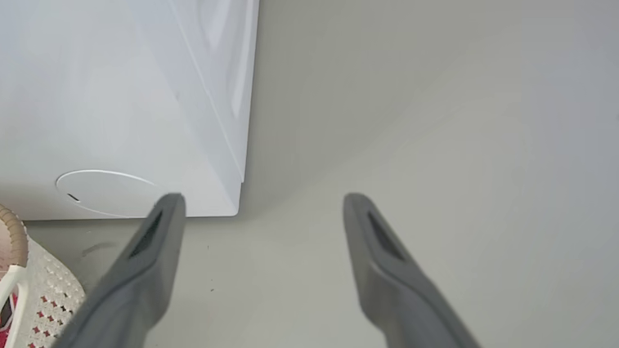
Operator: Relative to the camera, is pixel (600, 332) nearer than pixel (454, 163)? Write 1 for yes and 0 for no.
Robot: 1
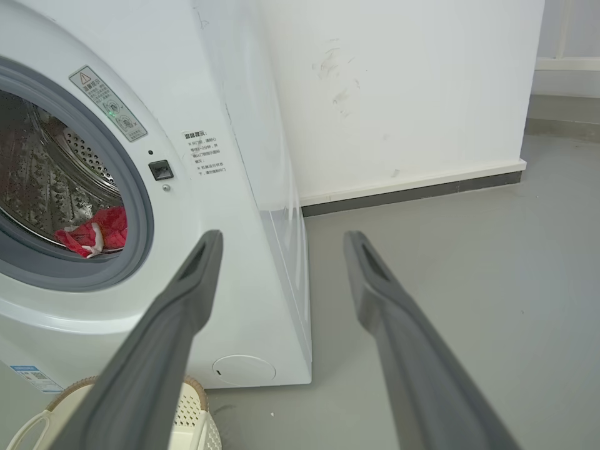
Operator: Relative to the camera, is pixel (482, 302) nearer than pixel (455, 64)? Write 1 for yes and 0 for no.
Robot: 1
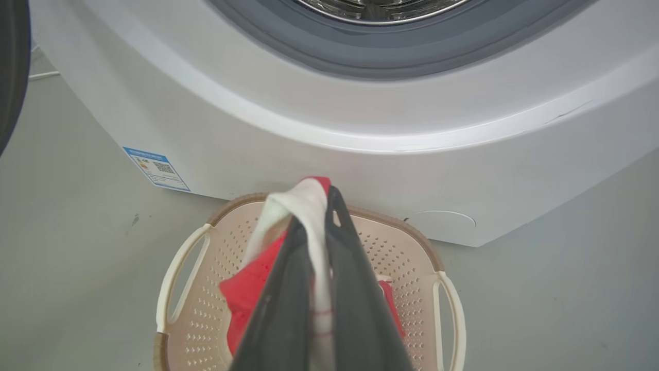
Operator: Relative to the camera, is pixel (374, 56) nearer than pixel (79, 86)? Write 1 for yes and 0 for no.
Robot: 1
